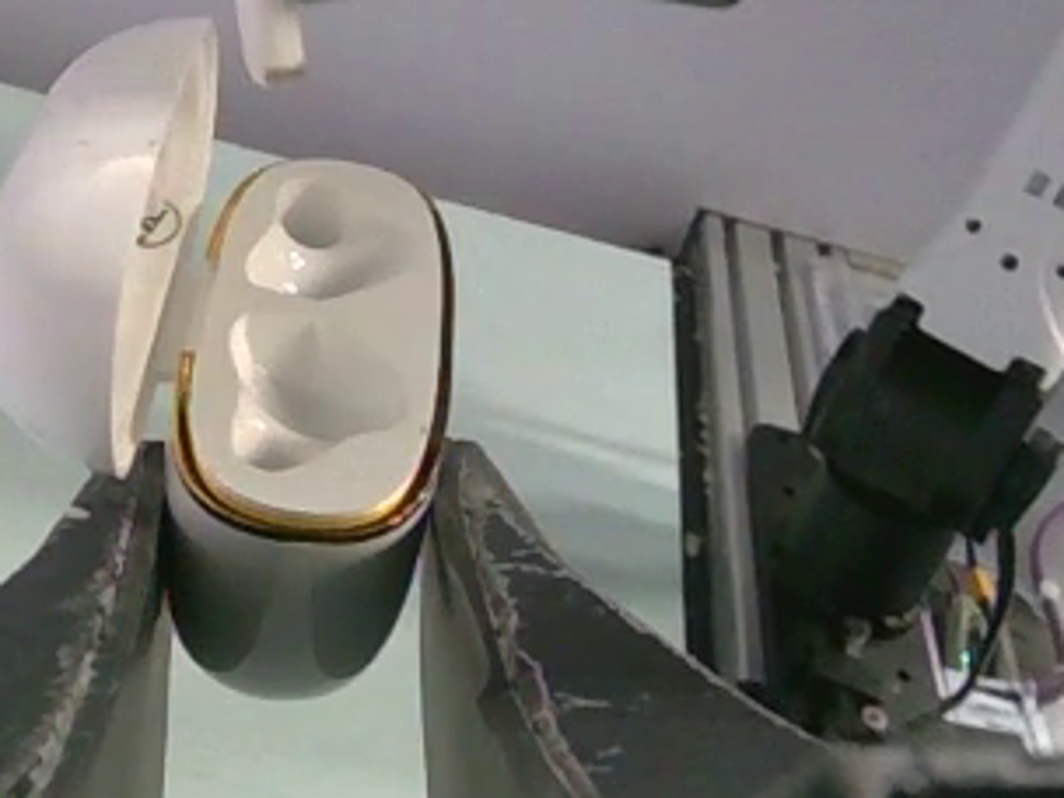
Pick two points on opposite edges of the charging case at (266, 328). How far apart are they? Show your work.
True size ≈ 3.9 cm
Endpoints: (89, 464), (428, 204)
Size in the image = sqrt((428 - 89)^2 + (464 - 204)^2) = 427 px
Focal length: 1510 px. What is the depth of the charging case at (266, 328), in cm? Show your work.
Distance from the camera = focal length * true size / size in the image = 1510 * 3.9 / 427 = 13.8 cm
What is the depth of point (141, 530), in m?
0.118
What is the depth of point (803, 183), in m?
0.906
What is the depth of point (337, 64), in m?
0.910
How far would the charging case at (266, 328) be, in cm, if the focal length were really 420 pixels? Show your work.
Distance from the camera = focal length * true size / size in the image = 420 * 3.9 / 427 = 3.8 cm
